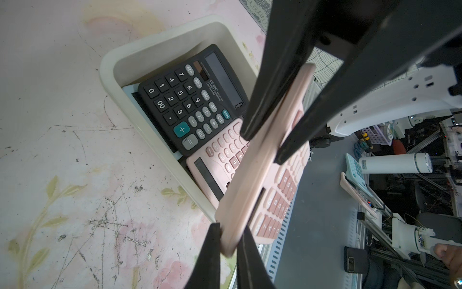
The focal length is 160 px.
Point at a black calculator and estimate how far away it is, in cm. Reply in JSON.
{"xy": [193, 98], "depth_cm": 25.5}
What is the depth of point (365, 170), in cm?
74.9
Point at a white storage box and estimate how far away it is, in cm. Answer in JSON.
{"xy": [133, 62], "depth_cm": 19.9}
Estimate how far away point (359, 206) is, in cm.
70.0
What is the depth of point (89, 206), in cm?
25.6
